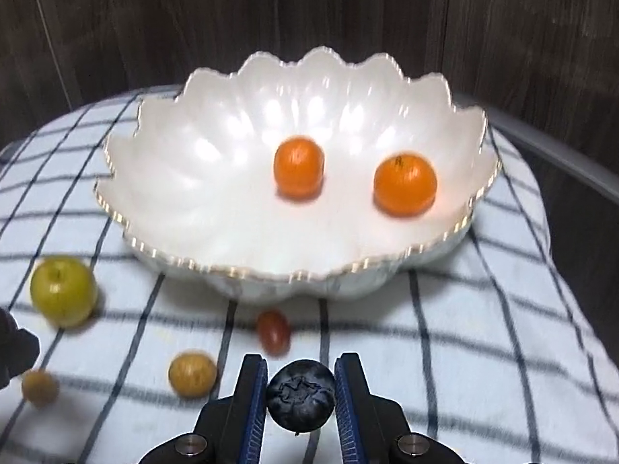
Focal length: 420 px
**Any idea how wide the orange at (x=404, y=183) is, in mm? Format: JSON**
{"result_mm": 45}

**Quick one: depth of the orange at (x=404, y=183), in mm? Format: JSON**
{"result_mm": 277}

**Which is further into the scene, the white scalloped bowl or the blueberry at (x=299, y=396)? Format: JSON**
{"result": "white scalloped bowl"}

